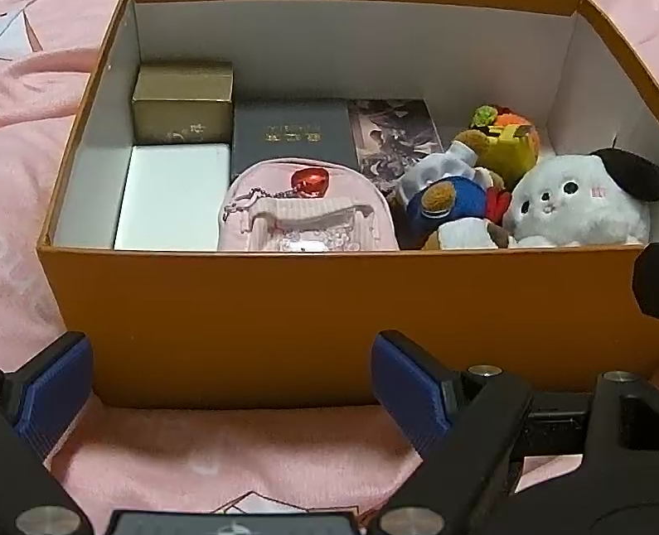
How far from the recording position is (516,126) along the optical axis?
344mm

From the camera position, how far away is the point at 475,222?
29.0 centimetres

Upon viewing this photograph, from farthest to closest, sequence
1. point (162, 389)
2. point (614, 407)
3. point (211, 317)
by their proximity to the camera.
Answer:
point (162, 389), point (211, 317), point (614, 407)

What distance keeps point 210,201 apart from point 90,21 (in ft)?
0.658

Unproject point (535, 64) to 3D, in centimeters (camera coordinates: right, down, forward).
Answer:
(14.5, -13.4, 39.2)

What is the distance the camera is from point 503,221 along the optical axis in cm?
32.3

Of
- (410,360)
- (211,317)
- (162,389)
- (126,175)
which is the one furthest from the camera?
(126,175)

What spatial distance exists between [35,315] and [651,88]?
326 mm

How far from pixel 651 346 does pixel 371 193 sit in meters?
0.164

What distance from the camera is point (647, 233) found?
29.3 cm

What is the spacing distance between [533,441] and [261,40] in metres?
0.324

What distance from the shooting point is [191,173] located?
34.1 cm

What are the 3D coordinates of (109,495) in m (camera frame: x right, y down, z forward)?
(-0.085, 0.094, 0.226)

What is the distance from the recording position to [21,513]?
0.061 meters

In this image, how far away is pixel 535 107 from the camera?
42.2cm

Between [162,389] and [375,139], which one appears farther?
[375,139]

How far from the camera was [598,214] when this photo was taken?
0.939 ft

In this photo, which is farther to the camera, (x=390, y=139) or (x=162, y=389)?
(x=390, y=139)

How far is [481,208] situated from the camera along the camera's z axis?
1.007ft

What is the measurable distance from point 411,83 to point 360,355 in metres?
0.220

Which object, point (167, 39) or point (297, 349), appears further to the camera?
point (167, 39)

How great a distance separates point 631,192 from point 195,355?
226mm

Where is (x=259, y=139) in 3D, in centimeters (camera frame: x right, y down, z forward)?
(-4.0, -7.5, 35.7)
